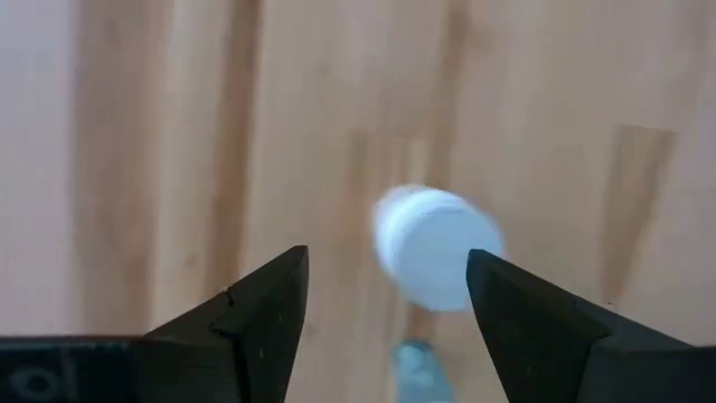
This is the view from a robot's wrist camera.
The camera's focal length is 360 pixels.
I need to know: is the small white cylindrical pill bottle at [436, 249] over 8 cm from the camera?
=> yes
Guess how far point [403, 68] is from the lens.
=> roughly 20.1 cm
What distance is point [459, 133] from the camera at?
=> roughly 20.5 cm
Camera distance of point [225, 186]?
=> roughly 20.0 cm
